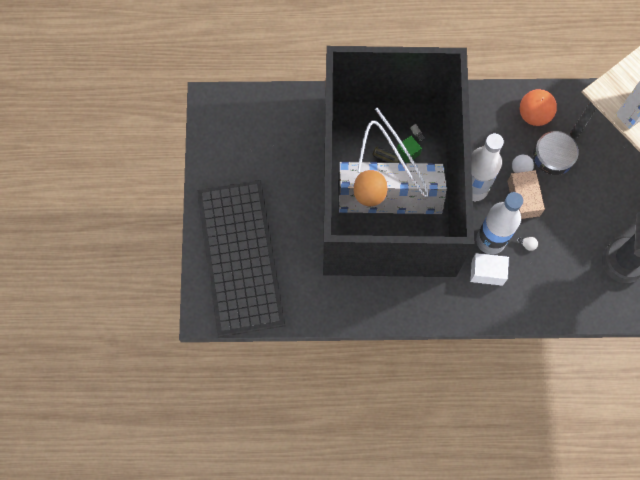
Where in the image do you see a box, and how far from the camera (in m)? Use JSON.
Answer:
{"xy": [529, 193], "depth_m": 1.835}

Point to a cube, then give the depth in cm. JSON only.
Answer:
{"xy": [411, 147], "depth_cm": 186.9}

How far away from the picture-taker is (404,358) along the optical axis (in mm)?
2546

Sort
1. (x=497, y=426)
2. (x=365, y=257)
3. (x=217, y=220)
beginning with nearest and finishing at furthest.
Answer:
(x=365, y=257), (x=217, y=220), (x=497, y=426)

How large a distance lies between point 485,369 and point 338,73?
1.07 metres

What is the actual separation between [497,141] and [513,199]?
11.2 centimetres

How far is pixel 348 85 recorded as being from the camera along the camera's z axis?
185.8 centimetres

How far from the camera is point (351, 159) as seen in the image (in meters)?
1.90

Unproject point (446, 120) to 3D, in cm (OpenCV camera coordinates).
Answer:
(25.8, -24.4, 191.1)

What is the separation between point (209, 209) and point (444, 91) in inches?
20.69

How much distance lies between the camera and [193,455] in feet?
8.09

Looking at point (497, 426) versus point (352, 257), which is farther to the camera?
point (497, 426)

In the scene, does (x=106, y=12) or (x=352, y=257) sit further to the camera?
(x=106, y=12)

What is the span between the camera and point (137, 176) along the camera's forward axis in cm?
270.1

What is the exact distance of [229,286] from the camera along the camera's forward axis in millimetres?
1803

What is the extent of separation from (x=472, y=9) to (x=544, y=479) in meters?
1.40

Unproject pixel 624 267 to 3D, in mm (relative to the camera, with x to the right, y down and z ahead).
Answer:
(583, 53, 1795)

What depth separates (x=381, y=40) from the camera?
9.305 ft

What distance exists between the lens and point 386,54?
1736mm
